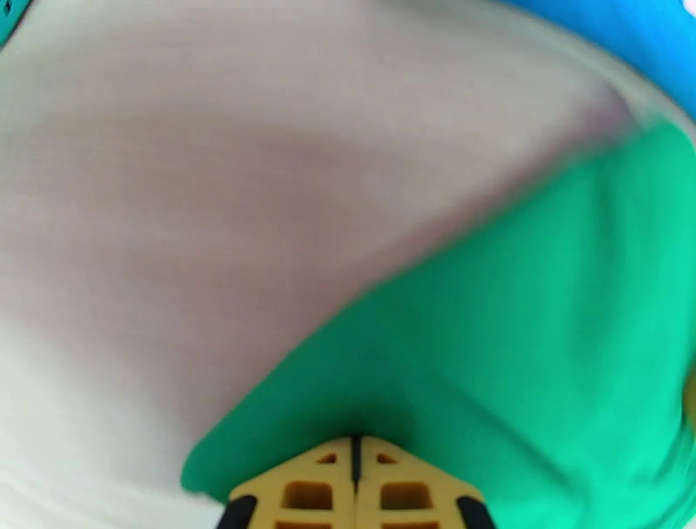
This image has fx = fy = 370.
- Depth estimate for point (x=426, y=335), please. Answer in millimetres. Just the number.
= 97
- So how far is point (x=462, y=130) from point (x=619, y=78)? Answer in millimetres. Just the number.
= 109
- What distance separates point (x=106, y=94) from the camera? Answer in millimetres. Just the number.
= 88
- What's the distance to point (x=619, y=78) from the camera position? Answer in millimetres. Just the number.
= 118
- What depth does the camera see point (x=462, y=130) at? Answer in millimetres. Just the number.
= 104
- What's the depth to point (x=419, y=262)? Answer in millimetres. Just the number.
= 100
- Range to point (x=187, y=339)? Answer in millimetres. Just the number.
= 91
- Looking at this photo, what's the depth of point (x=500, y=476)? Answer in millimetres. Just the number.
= 95
